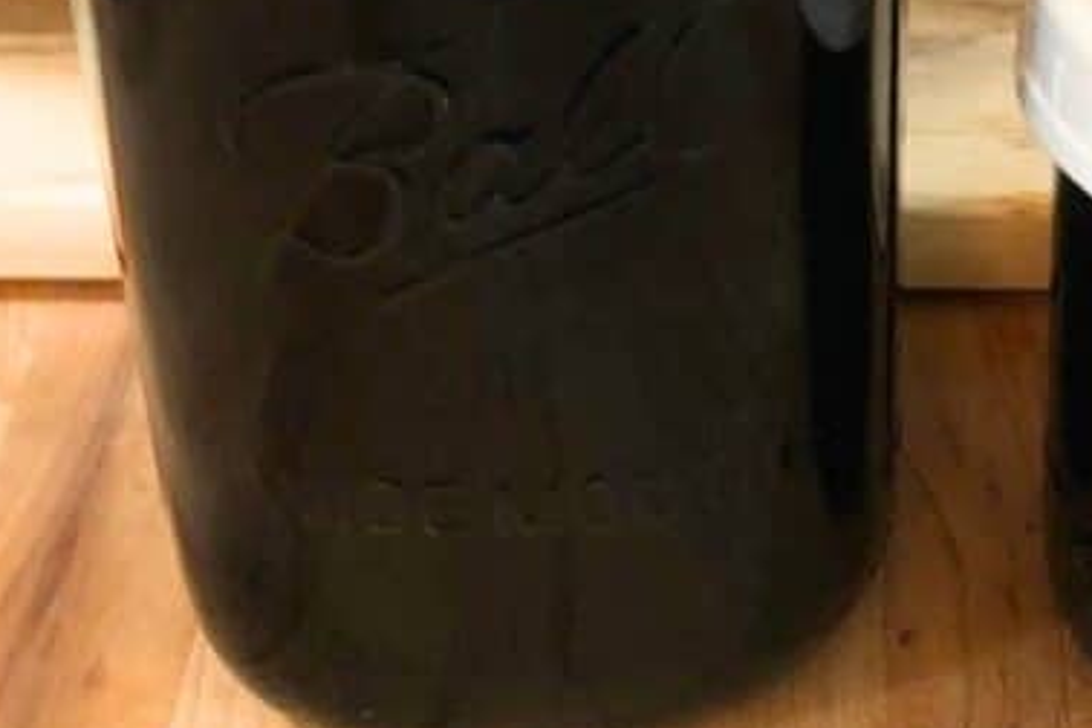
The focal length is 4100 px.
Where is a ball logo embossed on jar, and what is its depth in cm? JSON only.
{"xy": [481, 154], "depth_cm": 44.8}
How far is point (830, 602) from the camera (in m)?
0.511
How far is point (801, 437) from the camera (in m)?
0.493
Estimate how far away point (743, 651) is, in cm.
49.9
